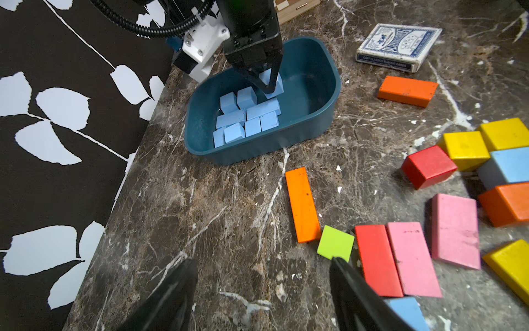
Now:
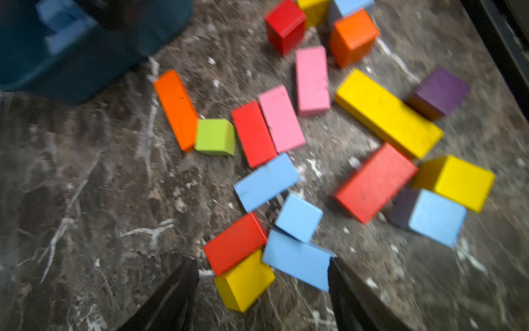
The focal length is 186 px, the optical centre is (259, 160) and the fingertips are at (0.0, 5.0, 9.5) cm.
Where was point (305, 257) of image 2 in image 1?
out of view
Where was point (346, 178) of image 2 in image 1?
out of view
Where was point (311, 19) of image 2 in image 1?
[460, 167]
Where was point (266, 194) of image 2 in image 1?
out of view
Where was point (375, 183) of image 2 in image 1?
out of view
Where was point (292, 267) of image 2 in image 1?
out of view
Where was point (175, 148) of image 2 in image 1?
[287, 233]
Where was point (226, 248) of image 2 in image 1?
out of view
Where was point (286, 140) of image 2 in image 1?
[416, 284]
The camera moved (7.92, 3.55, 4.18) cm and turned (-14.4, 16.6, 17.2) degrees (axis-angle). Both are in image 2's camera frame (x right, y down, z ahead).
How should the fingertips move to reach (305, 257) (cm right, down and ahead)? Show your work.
In image 1: out of view, so can't triangulate
Depth by eye ≈ 16.4 cm
Right of the camera ≈ 4.0 cm
Down from the camera ≈ 8.0 cm
From the fingertips = (right, down, depth) - fingertips = (4.0, 8.0, 16.4) - (0.0, 5.0, 9.5) = (4.0, 3.0, 6.9) cm
Between the fingers? no
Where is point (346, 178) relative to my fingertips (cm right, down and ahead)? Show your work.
In image 1: out of view, so can't triangulate
Depth by eye ≈ 17.2 cm
Right of the camera = (x - centre x) × depth / focal length = (346 - 259) × 17.2 / 186 = 8.0 cm
Down from the camera = (y - centre y) × depth / focal length = (178 - 160) × 17.2 / 186 = 1.7 cm
From the fingertips = (right, down, depth) - fingertips = (8.0, 1.7, 17.2) - (0.0, 5.0, 9.5) = (8.0, -3.3, 7.7) cm
Between the fingers? no
